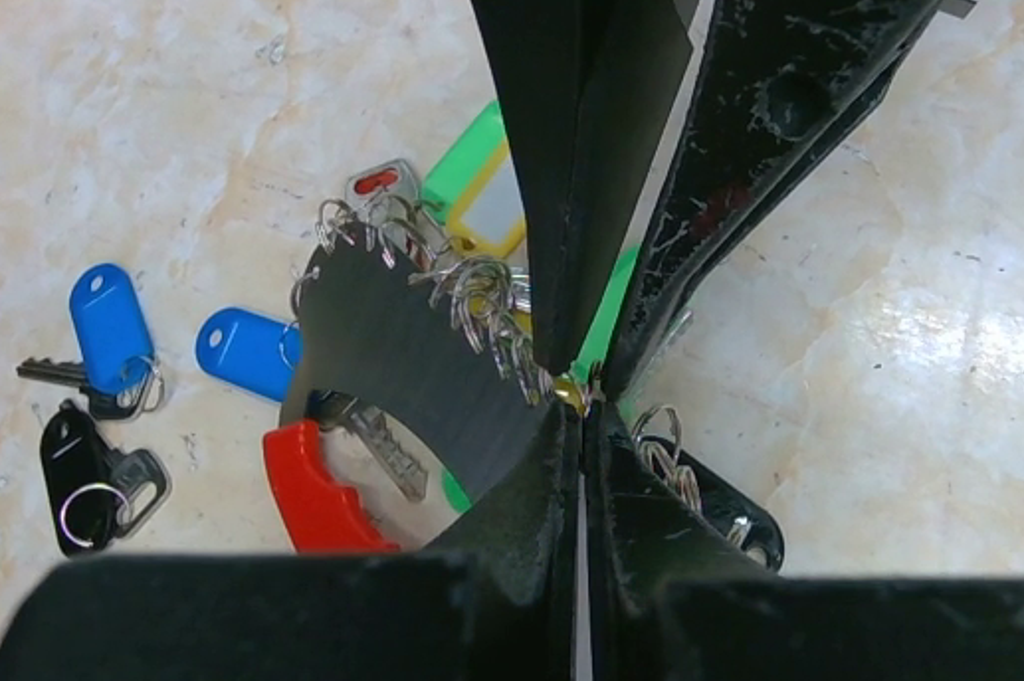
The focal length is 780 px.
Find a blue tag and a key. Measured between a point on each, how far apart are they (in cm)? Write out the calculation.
Blue tag: at (111, 331), depth ≈ 24.4 cm
Key: at (42, 371), depth ≈ 25.0 cm
Offset in the image plane ≈ 2.9 cm
Depth offset = 25.0 − 24.4 = 0.6 cm
Straight-line distance = √(offset in the image plane² + depth offset²) = √(2.9² + 0.6²) = 3.0 cm
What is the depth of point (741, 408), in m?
0.201
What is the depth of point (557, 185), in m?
0.114
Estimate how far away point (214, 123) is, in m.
0.267
